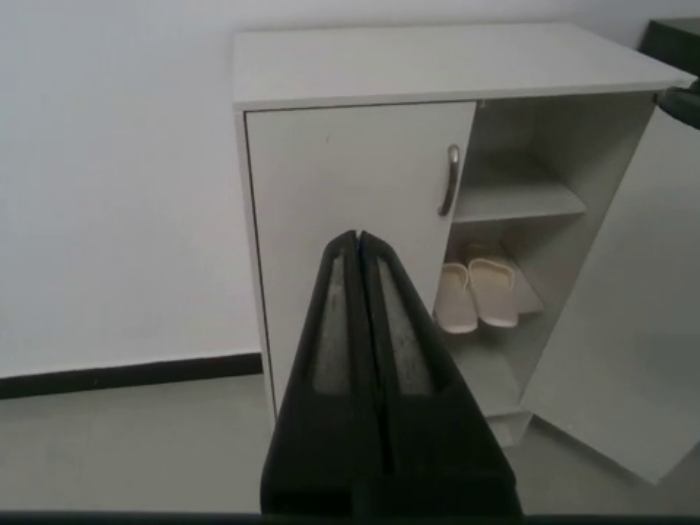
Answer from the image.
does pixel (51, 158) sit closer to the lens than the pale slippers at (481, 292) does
yes
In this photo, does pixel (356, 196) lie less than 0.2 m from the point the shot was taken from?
no
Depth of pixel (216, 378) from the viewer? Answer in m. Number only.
0.997
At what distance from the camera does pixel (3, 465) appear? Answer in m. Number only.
0.835
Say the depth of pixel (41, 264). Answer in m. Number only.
0.755
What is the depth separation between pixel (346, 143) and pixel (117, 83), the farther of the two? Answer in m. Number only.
0.163
